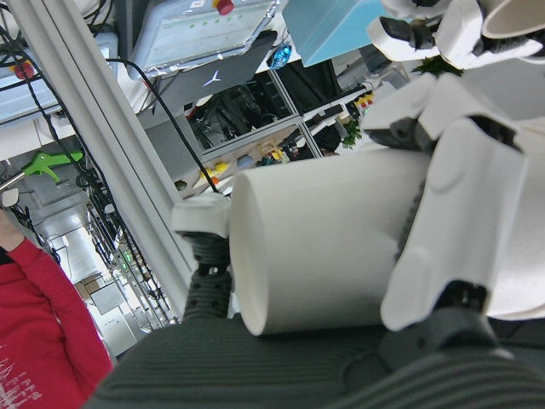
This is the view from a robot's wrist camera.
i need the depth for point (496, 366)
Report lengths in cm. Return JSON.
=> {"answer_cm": 7.0}
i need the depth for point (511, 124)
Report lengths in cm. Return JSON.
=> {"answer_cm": 8.3}
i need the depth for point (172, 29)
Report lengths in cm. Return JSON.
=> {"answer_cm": 61.7}
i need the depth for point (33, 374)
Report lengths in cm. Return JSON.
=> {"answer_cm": 103.4}
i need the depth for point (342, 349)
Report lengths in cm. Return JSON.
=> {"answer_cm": 9.8}
